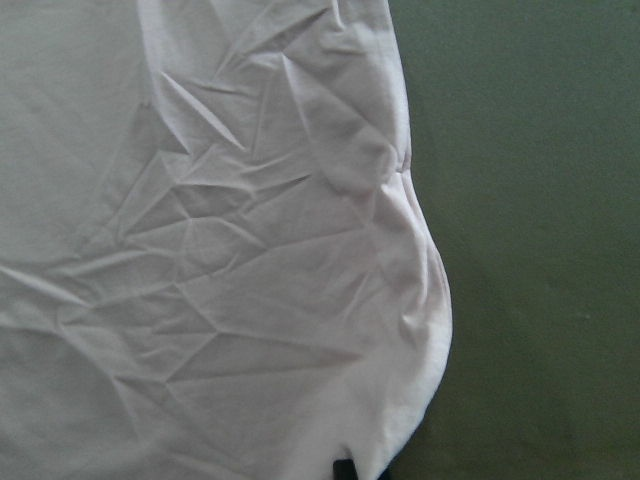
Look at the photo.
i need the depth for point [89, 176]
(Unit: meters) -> 0.199 m.
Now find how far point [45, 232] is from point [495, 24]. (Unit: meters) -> 0.210 m.
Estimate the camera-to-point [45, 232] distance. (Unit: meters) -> 0.198 m.
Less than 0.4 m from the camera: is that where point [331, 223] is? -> Yes.
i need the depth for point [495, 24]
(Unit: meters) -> 0.193 m.
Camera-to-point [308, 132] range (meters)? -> 0.191 m.
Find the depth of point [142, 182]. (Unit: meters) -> 0.197 m.
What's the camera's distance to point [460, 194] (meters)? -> 0.186 m.
